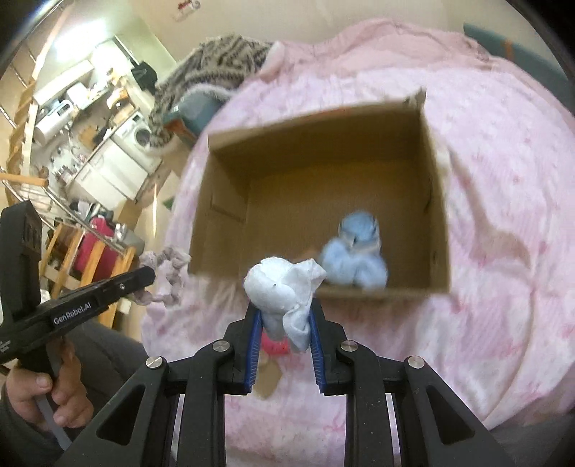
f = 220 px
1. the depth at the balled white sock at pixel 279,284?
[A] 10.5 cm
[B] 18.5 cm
A
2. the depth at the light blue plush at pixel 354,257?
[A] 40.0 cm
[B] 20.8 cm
B
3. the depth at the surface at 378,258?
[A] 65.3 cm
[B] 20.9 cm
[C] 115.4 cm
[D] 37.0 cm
B
